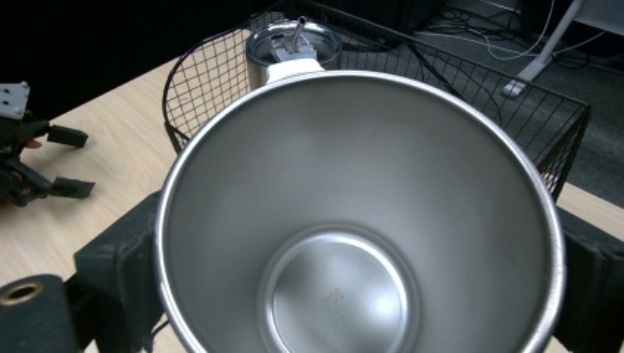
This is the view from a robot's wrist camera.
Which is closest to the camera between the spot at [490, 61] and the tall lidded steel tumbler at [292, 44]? The tall lidded steel tumbler at [292, 44], it seems.
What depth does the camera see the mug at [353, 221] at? The camera is 10.9 cm from the mug at [353, 221].
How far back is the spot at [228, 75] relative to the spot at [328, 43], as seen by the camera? Roughly 25.7 cm farther from the camera.
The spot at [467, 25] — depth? Approximately 194.2 cm.
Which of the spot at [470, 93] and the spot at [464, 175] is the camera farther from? I'd go with the spot at [470, 93].
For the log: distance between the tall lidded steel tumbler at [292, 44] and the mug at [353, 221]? The distance is about 22.3 cm.
